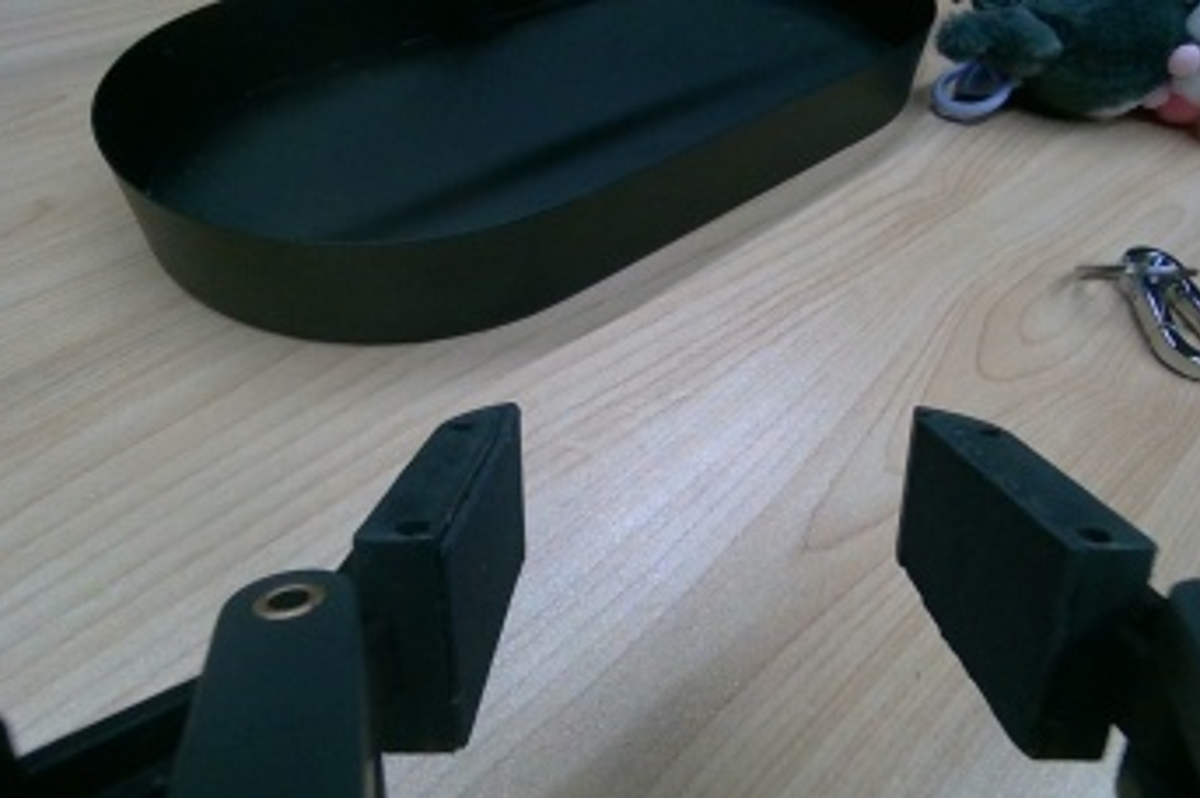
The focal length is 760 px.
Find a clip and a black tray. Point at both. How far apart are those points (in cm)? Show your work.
Clip: pixel (1194, 341), depth ≈ 20.7 cm
Black tray: pixel (400, 166), depth ≈ 23.7 cm
Offset in the image plane ≈ 23.5 cm
Depth offset = 23.7 - 20.7 = 3.0 cm
Total distance = √(offset in the image plane² + depth offset²) = √(23.5² + 3.0²) = 23.7 cm
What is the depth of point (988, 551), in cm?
8.0
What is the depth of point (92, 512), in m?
0.154
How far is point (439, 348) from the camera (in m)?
0.190
